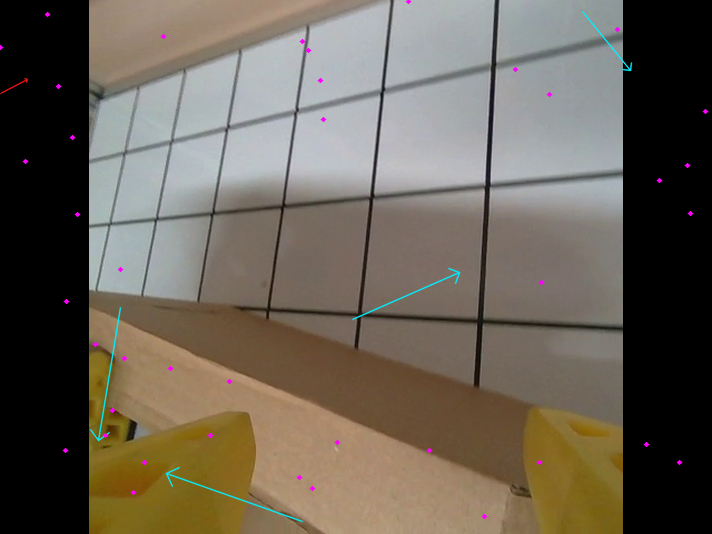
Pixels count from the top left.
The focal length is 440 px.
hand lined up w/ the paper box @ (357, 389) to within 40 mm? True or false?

false

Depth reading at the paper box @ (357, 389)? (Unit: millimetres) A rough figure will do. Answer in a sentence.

I'd say 209 mm.

